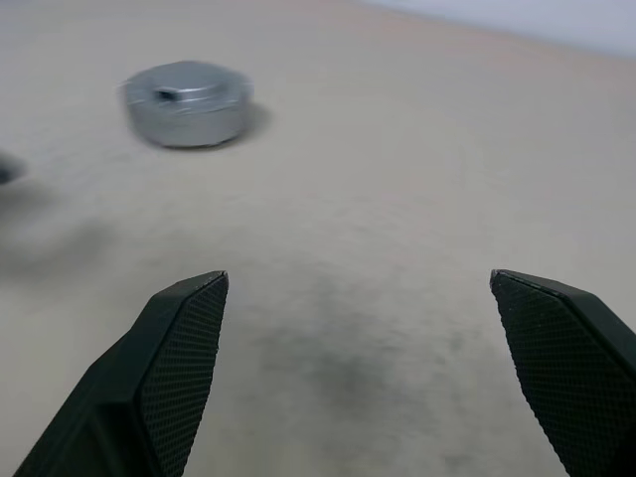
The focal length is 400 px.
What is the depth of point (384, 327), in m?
0.18
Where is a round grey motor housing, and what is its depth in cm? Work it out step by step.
Location: (184, 103)
Endpoints: (126, 103), (247, 103)
Span in the image = 247 − 126 = 121 px
True span ≈ 8.2 cm
Distance from the camera = focal length × true span / span in the image = 400 × 8.2 / 121 = 27.1 cm
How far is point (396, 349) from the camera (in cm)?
16.9
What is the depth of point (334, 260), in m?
0.20
